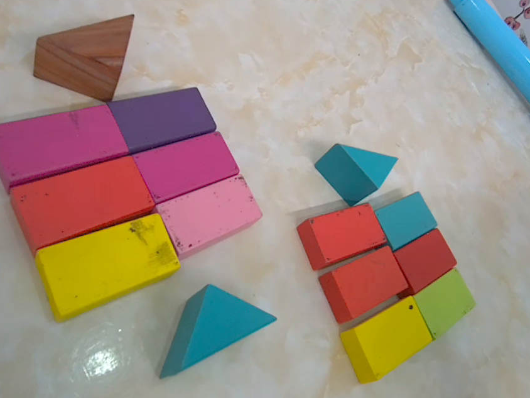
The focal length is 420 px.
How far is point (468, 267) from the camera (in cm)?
35.3
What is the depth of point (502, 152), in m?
0.46
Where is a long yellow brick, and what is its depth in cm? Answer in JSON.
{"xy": [105, 266], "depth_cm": 19.6}
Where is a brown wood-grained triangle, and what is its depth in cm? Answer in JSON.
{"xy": [86, 58], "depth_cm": 22.0}
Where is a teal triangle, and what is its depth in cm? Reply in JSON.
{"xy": [212, 326], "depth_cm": 19.4}
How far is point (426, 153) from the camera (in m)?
0.39
